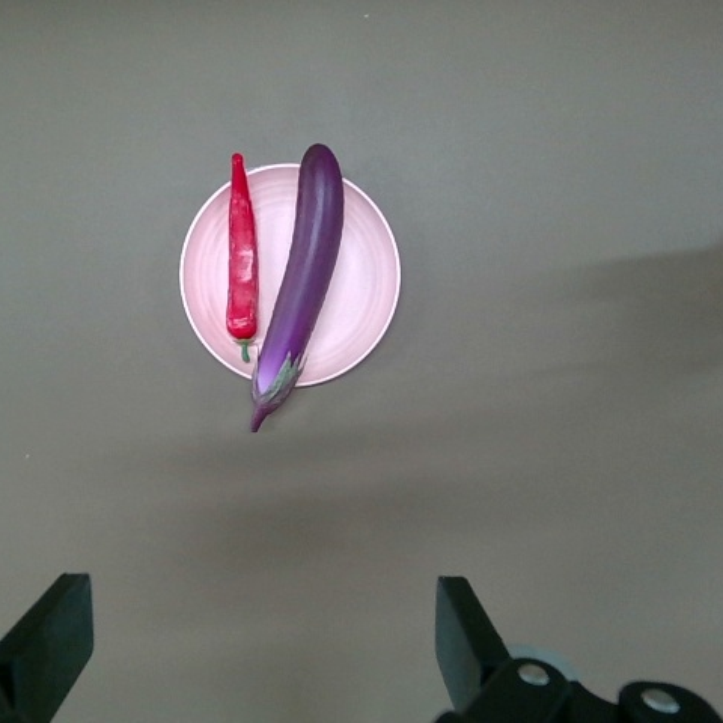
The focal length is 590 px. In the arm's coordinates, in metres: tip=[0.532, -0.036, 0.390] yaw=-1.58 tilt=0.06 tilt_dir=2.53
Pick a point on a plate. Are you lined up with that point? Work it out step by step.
Plate: at (356, 315)
Going straight down, the gripper lands at: (306, 378)
Gap right in the image ≈ 0.046 m
Gap up in the image ≈ 0.056 m
Image right, in the arm's axes = (cos(yaw), sin(yaw)) = (cos(-1.58), sin(-1.58)) = (-0.009, -1.000)
Image up, in the arm's axes = (-sin(yaw), cos(yaw)) = (1.000, -0.009)
Move = gap right × image right + gap up × image up = 0.046 × (-0.009, -1.000) + 0.056 × (1.000, -0.009) = (0.056, -0.047) m
Goal = tip + move = (0.532, -0.036) + (0.056, -0.047) = (0.588, -0.083) m
Distance to move = √(0.056² + (-0.047)²) = 0.073 m
Lined up (within 0.02 m)? 0.073 ≥ 0.02, so no
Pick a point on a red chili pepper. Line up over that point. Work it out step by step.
Red chili pepper: at (243, 249)
Going straight down, the gripper lands at: (306, 378)
Gap right in the image ≈ -0.054 m
Gap up in the image ≈ 0.117 m
Image right, in the arm's axes = (cos(yaw), sin(yaw)) = (cos(-1.58), sin(-1.58)) = (-0.009, -1.000)
Image up, in the arm's axes = (-sin(yaw), cos(yaw)) = (1.000, -0.009)
Move = gap right × image right + gap up × image up = -0.054 × (-0.009, -1.000) + 0.117 × (1.000, -0.009) = (0.117, 0.053) m
Goal = tip + move = (0.532, -0.036) + (0.117, 0.053) = (0.649, 0.017) m
Distance to move = √(0.117² + 0.053²) = 0.128 m
Lined up before moving (within 0.02 m)? 0.128 ≥ 0.02, so no
